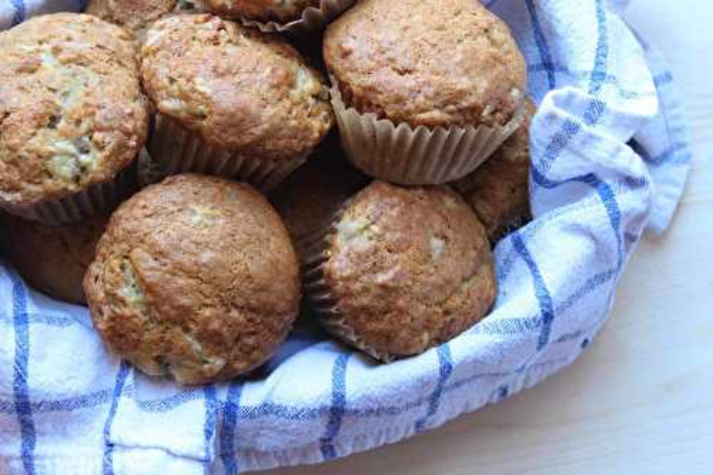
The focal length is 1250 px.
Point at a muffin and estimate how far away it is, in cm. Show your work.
Location: (193, 280)
Edges: (90, 308), (293, 251)
Span in the image = √((293 - 90)² + (308 - 251)²) = 211 px
Actual span ≈ 7.3 cm
Depth = focal length · actual span / span in the image = 1250 · 7.3 / 211 = 43.2 cm
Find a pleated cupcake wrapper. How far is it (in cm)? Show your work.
Location: (415, 146)
Edges: (341, 139), (496, 149)
Span in the image = √((496 - 341)² + (149 - 139)²) = 155 px
Actual span ≈ 5.7 cm
Depth = focal length · actual span / span in the image = 1250 · 5.7 / 155 = 46.0 cm
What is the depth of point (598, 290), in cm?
46.3
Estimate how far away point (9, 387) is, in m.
0.431
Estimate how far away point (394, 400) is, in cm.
44.2
